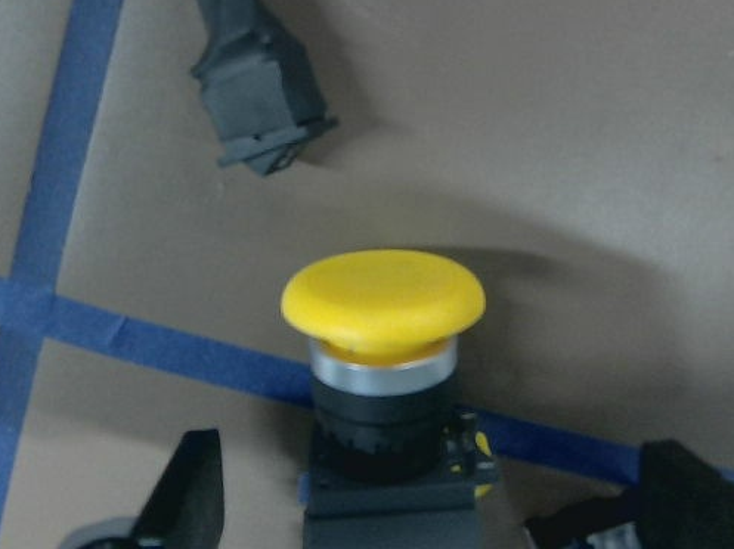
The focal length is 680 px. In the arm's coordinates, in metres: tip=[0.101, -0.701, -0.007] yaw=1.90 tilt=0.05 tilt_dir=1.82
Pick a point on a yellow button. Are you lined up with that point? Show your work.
Yellow button: at (386, 304)
Where the gripper would land: (424, 442)
Offset right in the image: about -0.010 m
Offset up in the image: about 0.042 m
Image right, in the arm's axes = (cos(yaw), sin(yaw)) = (cos(1.90), sin(1.90)) = (-0.323, 0.946)
Image up, in the arm's axes = (-sin(yaw), cos(yaw)) = (-0.946, -0.323)
Move = offset right * image right + offset up * image up = -0.010 * (-0.323, 0.946) + 0.042 * (-0.946, -0.323) = (-0.037, -0.023) m
Goal = tip + move = (0.101, -0.701) + (-0.037, -0.023) = (0.064, -0.724) m
Length of the move = sqrt((-0.037)^2 + (-0.023)^2) = 0.044 m
Lined up (within 0.02 m)? 0.044 >= 0.02, so no
